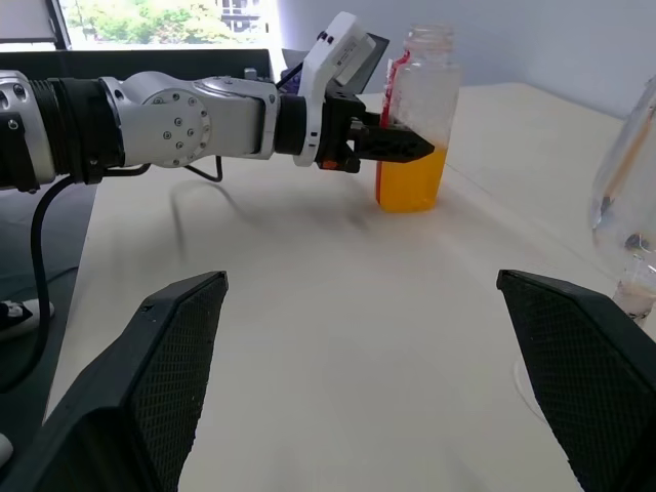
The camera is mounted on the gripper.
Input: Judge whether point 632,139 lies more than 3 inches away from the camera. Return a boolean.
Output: True
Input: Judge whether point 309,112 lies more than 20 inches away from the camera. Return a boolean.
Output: False
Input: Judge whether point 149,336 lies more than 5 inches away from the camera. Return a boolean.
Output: False
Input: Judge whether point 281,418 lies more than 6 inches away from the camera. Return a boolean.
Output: True
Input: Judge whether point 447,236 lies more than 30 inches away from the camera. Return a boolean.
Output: False
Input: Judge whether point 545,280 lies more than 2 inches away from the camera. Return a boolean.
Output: True
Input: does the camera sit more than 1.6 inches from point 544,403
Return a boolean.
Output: True
